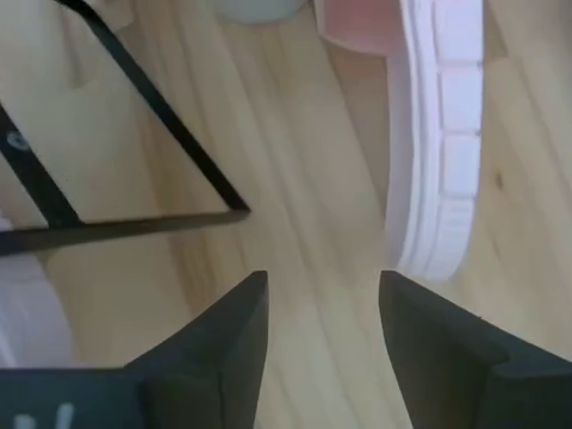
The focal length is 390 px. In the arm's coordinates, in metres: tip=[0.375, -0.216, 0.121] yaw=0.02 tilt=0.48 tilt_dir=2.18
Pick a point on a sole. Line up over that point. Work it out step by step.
Sole: pixel (427, 31)
Where the gripper would land: (370, 255)
Gap right in the image: about 0.030 m
Gap up in the image: about 0.089 m
Image right, in the arm's axes = (cos(yaw), sin(yaw)) = (cos(0.02), sin(0.02)) = (1.000, 0.020)
Image up, in the arm's axes = (-sin(yaw), cos(yaw)) = (-0.020, 1.000)
Move = gap right * image right + gap up * image up = 0.030 * (1.000, 0.020) + 0.089 * (-0.020, 1.000) = (0.028, 0.090) m
Target = tip + move = (0.375, -0.216) + (0.028, 0.090) = (0.403, -0.126) m
Distance to move = sqrt(0.028^2 + 0.090^2) = 0.094 m
Lined up before moving (within 0.02 m)? 0.094 >= 0.02, so no
